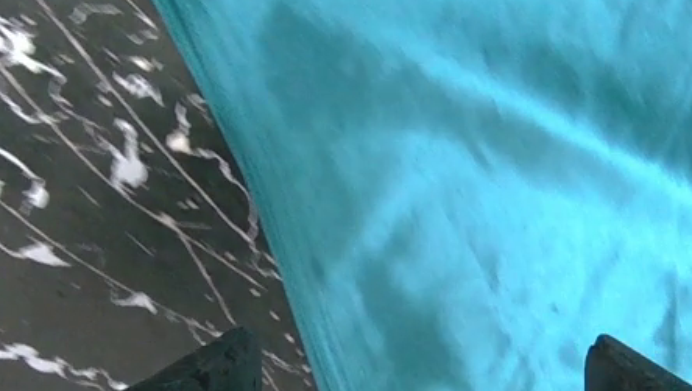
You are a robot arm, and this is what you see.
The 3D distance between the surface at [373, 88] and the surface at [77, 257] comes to 11.3 centimeters.
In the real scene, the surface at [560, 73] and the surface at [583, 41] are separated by 1.3 centimeters, point to point.
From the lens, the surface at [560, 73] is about 22.6 centimeters away.
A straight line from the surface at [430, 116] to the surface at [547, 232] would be 6.2 centimeters long.
